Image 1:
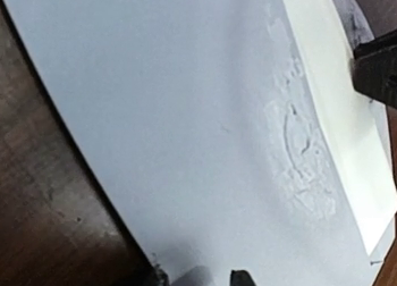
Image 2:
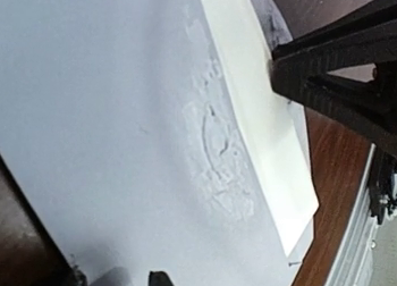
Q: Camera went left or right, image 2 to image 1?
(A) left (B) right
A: A
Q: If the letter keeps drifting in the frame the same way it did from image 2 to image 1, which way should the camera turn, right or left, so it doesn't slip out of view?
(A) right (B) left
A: A
